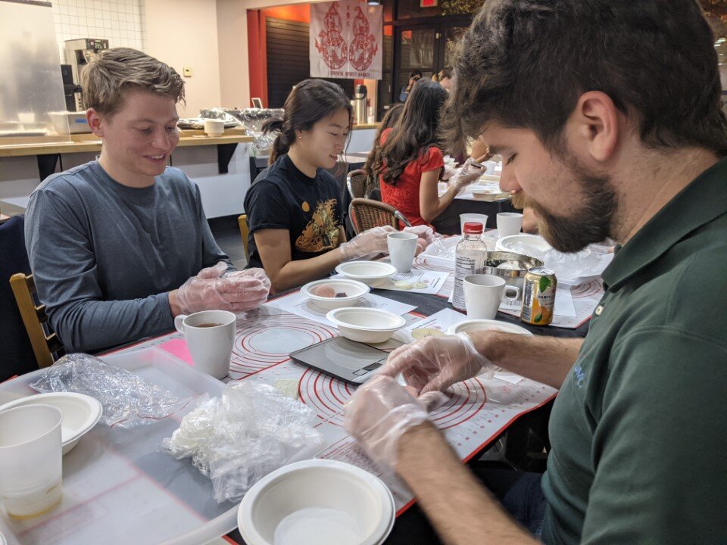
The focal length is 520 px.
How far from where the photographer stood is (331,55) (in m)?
8.60

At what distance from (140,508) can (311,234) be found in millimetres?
1629

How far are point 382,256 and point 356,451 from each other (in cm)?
140

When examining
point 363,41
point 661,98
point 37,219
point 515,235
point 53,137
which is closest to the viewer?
point 661,98

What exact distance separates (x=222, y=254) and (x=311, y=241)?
415 mm

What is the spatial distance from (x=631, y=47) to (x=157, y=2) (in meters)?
8.77

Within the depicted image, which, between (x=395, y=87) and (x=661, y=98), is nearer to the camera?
(x=661, y=98)

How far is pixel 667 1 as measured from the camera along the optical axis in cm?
75

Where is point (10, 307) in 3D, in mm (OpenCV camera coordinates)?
(-1001, 100, 1469)

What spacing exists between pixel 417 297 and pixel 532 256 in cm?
66

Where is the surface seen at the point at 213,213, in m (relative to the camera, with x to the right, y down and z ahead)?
(-1.56, -0.61, 5.39)

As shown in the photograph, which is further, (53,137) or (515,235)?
(53,137)

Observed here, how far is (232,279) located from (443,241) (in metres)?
1.19

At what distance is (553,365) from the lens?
3.85 ft

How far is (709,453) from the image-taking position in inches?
20.9

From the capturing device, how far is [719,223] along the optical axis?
0.66m

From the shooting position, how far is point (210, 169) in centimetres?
519

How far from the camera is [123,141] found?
64.0 inches

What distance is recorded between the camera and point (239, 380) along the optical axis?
3.74ft

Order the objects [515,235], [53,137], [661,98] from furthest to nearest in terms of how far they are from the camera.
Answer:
[53,137] → [515,235] → [661,98]

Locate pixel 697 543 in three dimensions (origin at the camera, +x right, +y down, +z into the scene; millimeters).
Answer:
(348, 282, 541)

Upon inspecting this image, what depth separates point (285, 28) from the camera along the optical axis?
9227 mm

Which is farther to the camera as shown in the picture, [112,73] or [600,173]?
[112,73]
